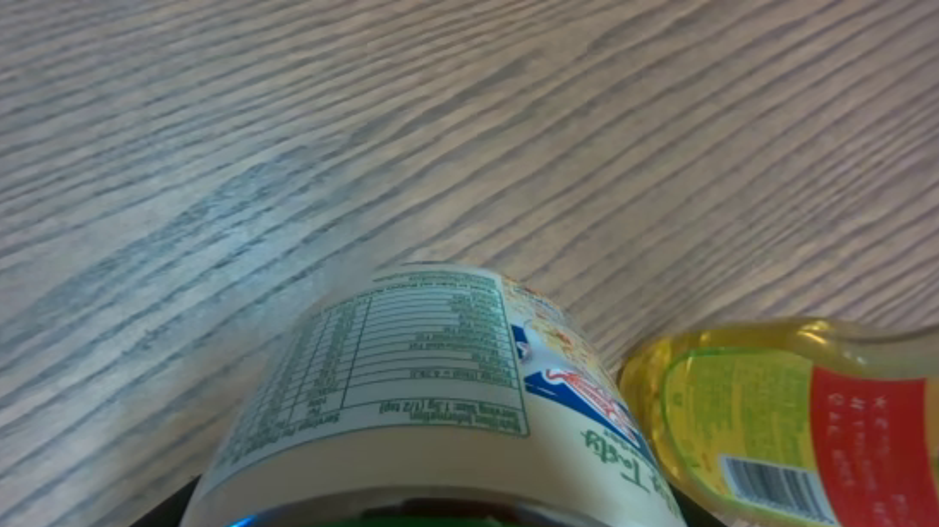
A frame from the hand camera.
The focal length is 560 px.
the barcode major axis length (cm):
2.9
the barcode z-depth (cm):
14.5
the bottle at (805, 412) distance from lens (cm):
13.6
